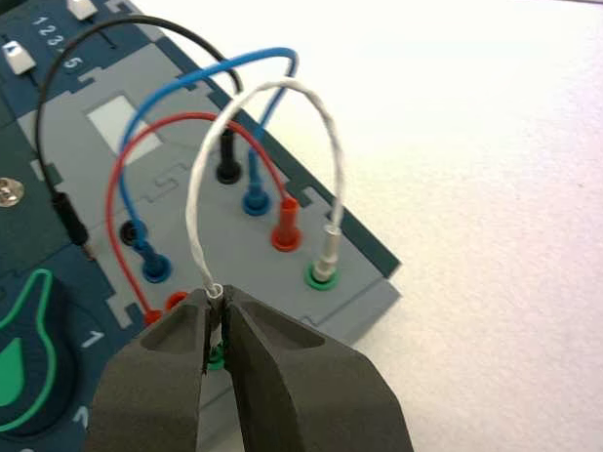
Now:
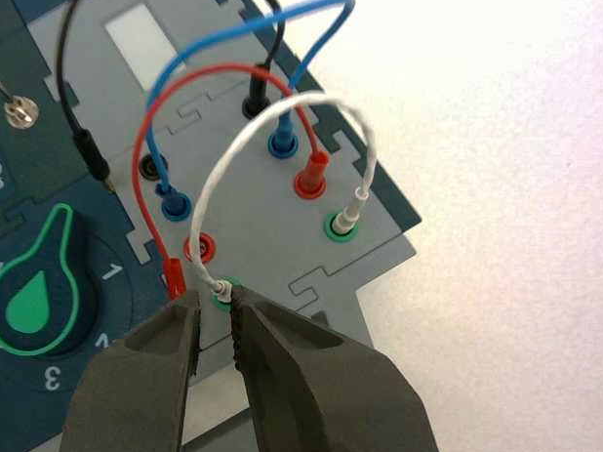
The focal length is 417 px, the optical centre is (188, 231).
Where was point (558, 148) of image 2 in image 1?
[505, 185]
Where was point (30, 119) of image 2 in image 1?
[15, 198]
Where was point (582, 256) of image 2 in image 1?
[553, 281]
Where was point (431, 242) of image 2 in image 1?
[408, 283]
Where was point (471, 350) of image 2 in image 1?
[469, 388]
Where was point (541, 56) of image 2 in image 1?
[470, 110]
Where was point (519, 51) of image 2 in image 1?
[451, 107]
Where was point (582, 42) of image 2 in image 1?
[502, 97]
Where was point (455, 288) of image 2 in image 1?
[439, 326]
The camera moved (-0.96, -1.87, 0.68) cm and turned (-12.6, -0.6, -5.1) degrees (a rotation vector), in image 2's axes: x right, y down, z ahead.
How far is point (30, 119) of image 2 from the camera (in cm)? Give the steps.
In image 1: (15, 198)
Lens distortion: small
Corrected for the turn = (15, 198) rotated by (12.6, 0.6, 5.1) degrees = (20, 87)
Disparity in y = 87 - 119 = -32 px
Pixels from centre = 87 - 231 = -144 px
Depth = (focal length · move down - pixels from centre · move ahead) / disparity = (417 · (-1.87) - (-144) · 0.68) / (-32) = (-779.79 - (-97.92)) / (-32) = -681.87 / (-32) = 21.3 cm
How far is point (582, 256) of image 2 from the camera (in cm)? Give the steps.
In image 1: (553, 281)
Lens distortion: small
Corrected for the turn = (553, 281) rotated by (12.6, 0.6, 5.1) degrees = (555, 222)
Disparity in y = 222 - 256 = -34 px
Pixels from centre = 222 - 231 = -9 px
Depth = (focal length · move down - pixels from centre · move ahead) / disparity = (417 · (-1.87) - (-9) · 0.68) / (-34) = (-779.79 - (-6.12)) / (-34) = -773.67 / (-34) = 22.8 cm
